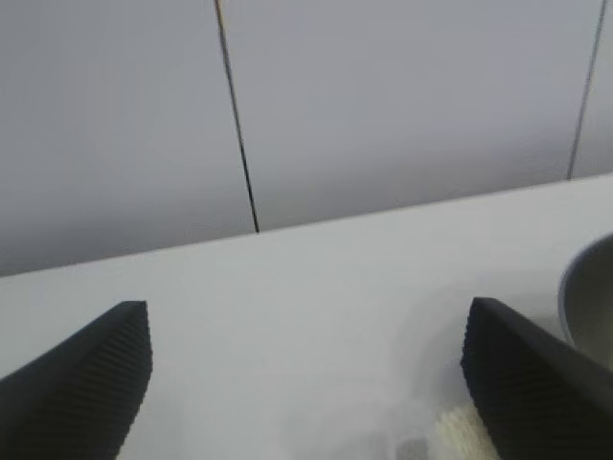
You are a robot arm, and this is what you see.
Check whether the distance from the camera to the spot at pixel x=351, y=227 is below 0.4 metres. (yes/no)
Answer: No.
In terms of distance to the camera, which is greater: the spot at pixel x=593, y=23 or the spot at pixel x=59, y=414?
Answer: The spot at pixel x=593, y=23.
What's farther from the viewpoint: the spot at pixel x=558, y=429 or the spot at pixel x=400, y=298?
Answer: The spot at pixel x=400, y=298.
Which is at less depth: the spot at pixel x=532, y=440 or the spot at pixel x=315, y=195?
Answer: The spot at pixel x=532, y=440.
